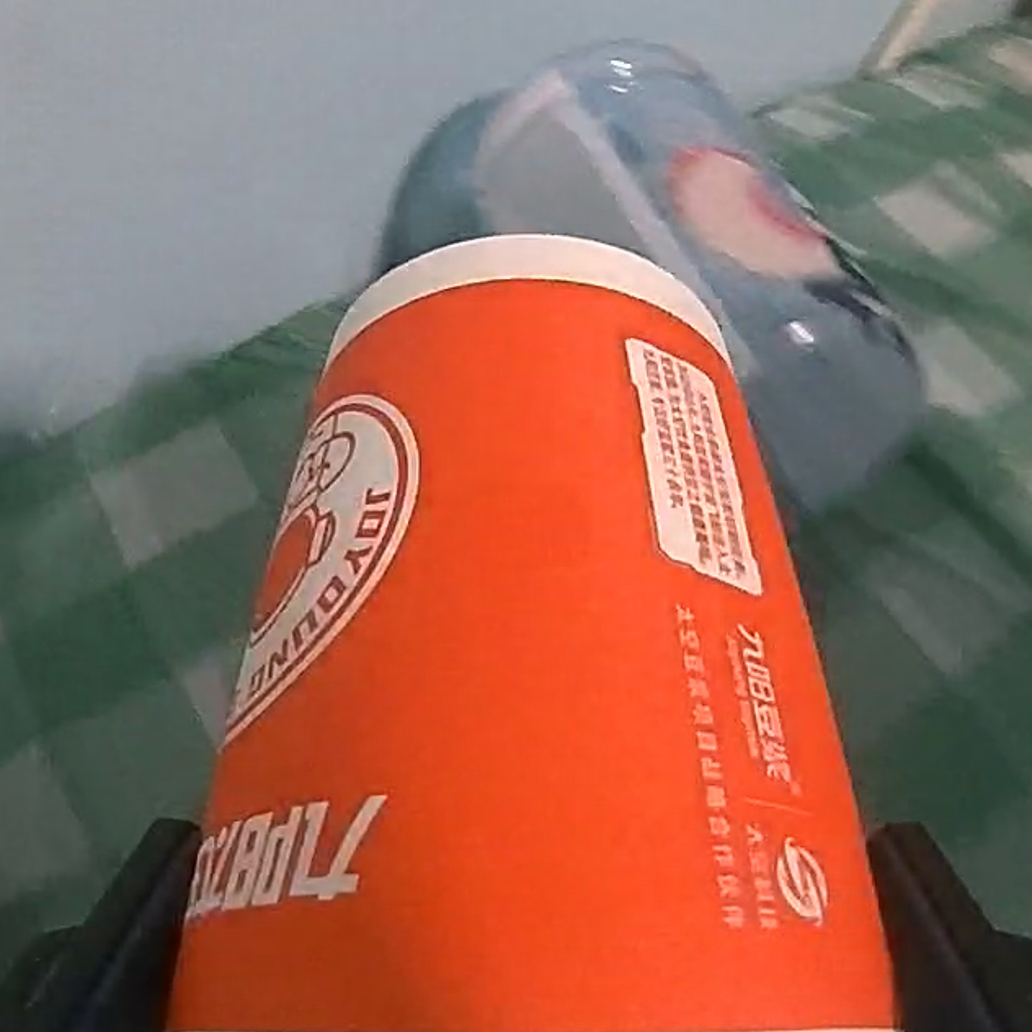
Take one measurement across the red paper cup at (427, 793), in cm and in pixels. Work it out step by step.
True size ≈ 6.3 cm
Endpoints: (201, 850), (825, 694)
Size in pixels = √((825 - 201)² + (850 - 694)²) = 643 px
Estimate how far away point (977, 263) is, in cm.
27.3
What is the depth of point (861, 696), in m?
0.21
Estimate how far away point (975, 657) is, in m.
0.21
